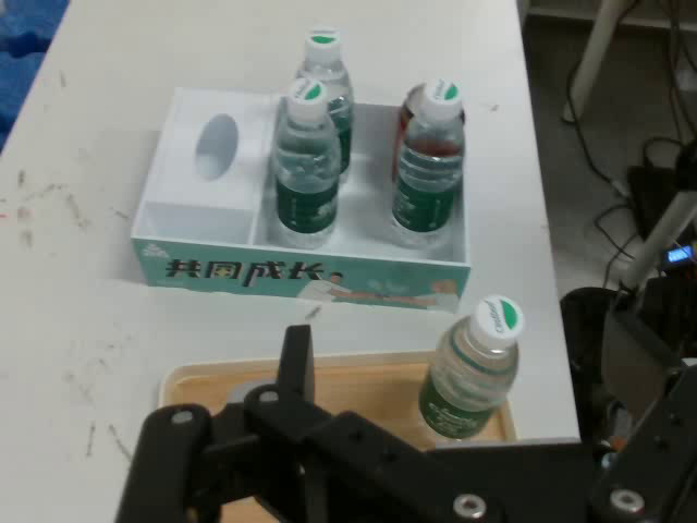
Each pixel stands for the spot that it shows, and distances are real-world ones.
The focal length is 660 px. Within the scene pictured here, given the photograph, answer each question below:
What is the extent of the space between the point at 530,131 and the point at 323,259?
1.147 ft

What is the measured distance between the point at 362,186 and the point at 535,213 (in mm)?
189

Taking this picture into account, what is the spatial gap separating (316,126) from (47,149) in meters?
0.36

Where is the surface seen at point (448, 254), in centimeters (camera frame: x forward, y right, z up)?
(66.5, 10.0, 0.6)

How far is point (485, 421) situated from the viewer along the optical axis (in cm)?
50.0

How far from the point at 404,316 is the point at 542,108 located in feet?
4.10

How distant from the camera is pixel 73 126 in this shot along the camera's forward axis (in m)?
0.75

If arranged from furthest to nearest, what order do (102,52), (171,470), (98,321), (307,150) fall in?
1. (102,52)
2. (98,321)
3. (307,150)
4. (171,470)

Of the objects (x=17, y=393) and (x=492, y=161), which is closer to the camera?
(x=17, y=393)

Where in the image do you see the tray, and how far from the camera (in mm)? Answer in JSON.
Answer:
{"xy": [359, 386], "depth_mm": 581}

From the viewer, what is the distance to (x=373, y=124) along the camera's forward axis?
697mm

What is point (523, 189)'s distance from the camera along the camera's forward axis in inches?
28.86

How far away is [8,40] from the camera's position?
89.4 centimetres

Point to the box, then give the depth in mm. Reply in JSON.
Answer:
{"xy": [300, 274], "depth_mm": 599}

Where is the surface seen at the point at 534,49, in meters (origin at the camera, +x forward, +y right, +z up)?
(1.843, 0.513, 0.587)

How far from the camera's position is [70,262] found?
2.119ft

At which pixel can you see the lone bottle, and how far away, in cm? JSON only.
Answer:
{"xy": [474, 372], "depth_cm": 44.8}

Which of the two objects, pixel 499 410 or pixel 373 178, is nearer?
pixel 499 410

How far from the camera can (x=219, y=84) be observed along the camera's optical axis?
0.80 meters

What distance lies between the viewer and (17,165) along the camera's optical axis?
2.334 feet
